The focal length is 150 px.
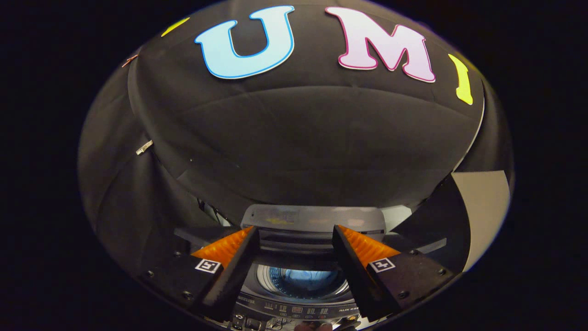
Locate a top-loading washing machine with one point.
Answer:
(299, 305)

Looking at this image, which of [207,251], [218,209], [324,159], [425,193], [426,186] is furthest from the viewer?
[218,209]

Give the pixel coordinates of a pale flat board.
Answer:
(484, 207)

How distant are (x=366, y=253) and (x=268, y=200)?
0.827 metres

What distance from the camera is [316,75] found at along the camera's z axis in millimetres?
338

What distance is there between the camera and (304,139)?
50.8 cm

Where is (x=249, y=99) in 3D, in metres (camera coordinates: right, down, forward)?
(-0.154, -0.262, 0.408)

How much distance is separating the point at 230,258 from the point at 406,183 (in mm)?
828

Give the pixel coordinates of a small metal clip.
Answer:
[144, 147]

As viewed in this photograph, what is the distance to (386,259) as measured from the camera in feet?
0.225

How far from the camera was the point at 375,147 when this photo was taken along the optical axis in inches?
19.44

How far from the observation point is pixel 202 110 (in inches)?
17.06

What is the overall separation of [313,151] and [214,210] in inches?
40.06

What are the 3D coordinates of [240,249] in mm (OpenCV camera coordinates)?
(-45, 71, 98)

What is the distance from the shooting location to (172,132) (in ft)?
1.657

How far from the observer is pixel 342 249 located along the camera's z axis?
0.363 ft

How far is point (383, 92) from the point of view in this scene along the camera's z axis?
34.0 centimetres

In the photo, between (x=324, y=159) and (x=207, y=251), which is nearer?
(x=207, y=251)

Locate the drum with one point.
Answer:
(305, 281)

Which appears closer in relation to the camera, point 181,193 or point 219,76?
point 219,76

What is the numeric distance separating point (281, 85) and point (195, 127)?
397mm
